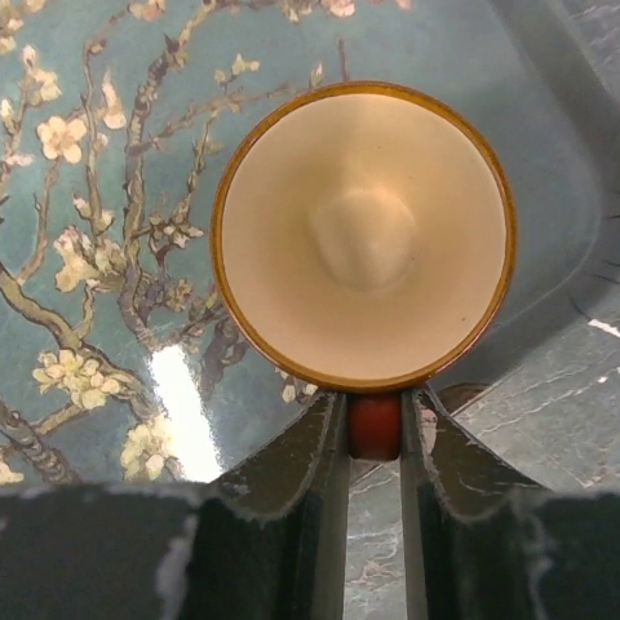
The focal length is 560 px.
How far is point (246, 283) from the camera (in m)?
0.115
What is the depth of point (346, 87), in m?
0.112
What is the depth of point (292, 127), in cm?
11.3
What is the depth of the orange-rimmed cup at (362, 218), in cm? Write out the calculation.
True size ~ 6.3 cm
Edge pixels: (362, 82), (362, 392)
Apparent size = 392 - 82 = 310 px
Distance = focal length * true size / apparent size = 560 * 6.3 / 310 = 11.4 cm
